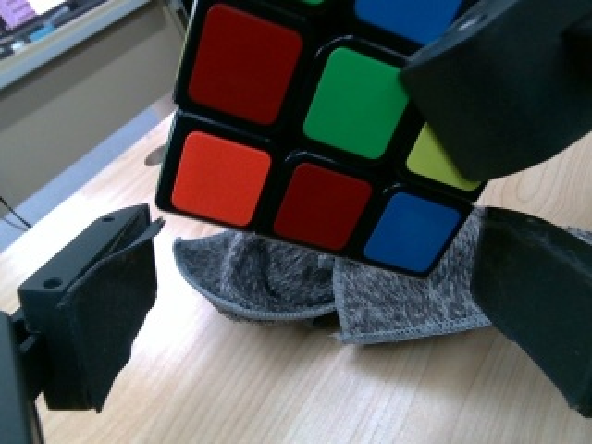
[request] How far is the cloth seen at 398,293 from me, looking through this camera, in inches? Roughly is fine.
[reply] Close to 8 in.
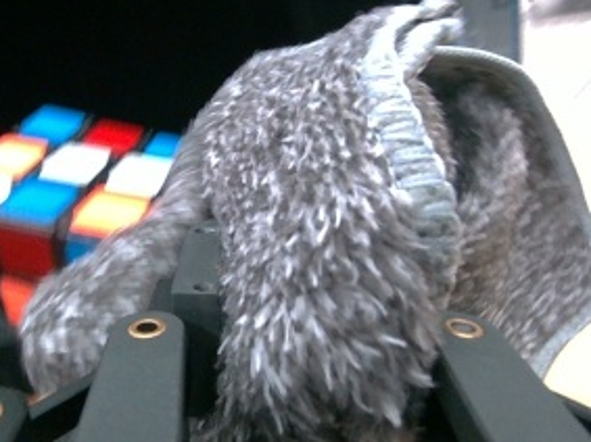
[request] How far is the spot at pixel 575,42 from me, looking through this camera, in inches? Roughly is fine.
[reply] Close to 93 in.
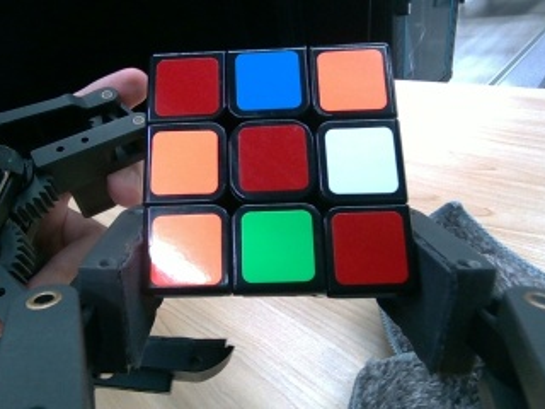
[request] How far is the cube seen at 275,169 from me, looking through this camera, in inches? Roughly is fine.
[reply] Close to 3 in.
